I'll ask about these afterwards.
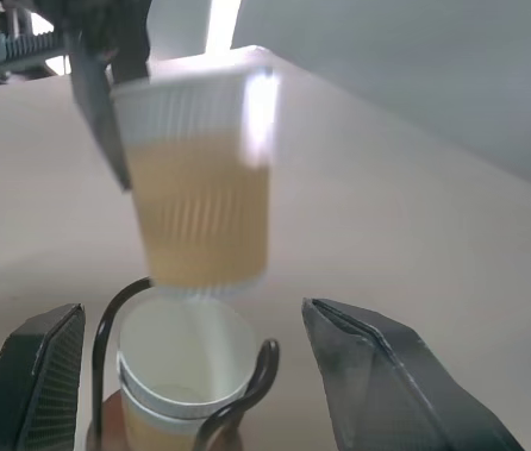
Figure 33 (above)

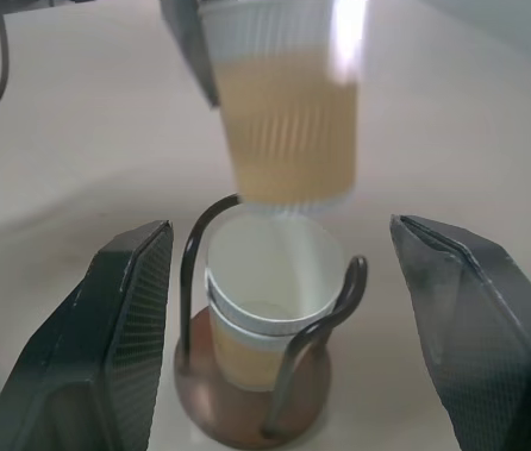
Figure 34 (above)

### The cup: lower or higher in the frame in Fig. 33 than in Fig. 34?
Lower

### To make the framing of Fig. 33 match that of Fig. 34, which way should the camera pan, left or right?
Left

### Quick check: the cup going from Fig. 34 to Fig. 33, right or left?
Left

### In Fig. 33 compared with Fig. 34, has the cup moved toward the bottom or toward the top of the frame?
Toward the bottom

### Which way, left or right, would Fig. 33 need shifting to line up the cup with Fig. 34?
Right

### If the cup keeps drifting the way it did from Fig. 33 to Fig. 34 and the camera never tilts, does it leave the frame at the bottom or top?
Top

